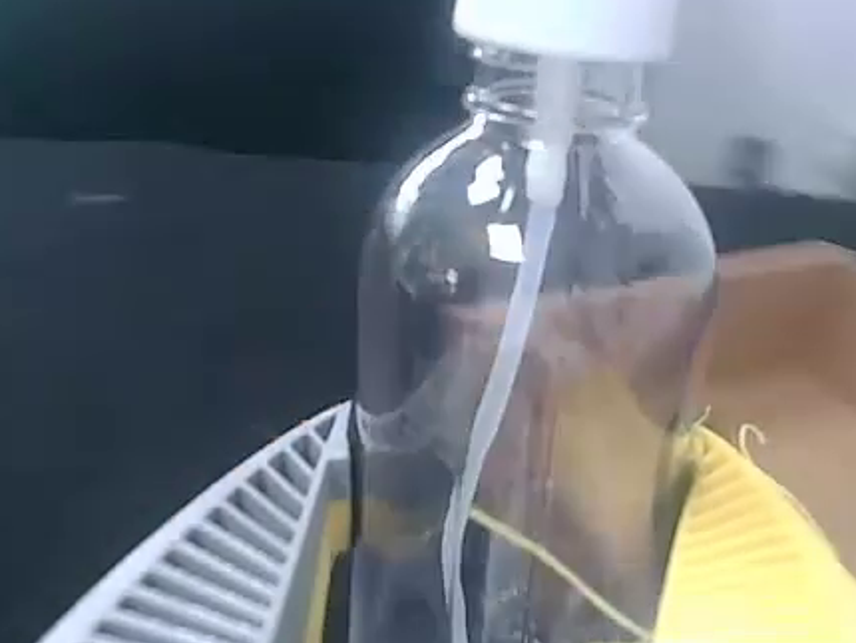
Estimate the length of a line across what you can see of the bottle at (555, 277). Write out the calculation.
Real size ≈ 4.1 cm
Opposite edges: (362, 271), (714, 283)
Size in the image = √((714 − 362)² + (283 − 271)²) = 352 px
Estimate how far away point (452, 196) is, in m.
0.097
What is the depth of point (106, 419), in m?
0.288
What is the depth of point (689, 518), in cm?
10.4
